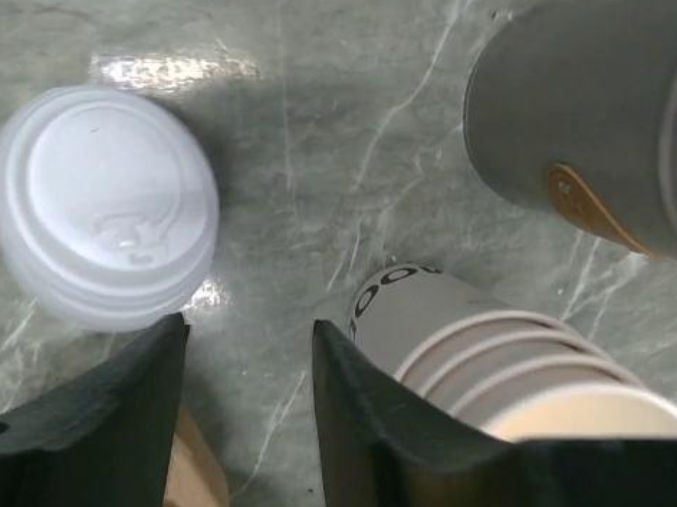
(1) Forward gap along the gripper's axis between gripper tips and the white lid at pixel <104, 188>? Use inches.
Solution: 3.6 in
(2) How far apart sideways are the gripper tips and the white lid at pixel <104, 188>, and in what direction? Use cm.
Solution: Left by 6.5 cm
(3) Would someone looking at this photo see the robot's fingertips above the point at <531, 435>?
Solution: Yes
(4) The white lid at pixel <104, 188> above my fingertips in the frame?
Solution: Yes
